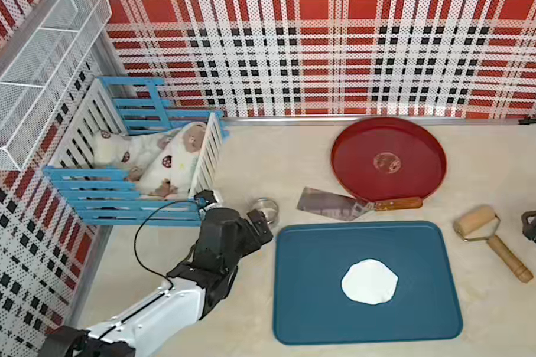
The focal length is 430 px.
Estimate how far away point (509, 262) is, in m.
0.94
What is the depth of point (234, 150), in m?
1.17
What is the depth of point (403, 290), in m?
0.91
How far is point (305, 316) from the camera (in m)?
0.88
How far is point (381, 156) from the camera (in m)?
1.14
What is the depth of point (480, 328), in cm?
85.8
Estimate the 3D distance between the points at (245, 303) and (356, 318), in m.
0.23
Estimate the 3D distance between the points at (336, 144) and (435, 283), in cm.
44.4
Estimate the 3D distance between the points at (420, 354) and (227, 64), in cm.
83.7
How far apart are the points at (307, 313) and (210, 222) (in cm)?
32.2
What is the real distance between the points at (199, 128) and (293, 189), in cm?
28.4
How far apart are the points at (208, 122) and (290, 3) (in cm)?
35.7
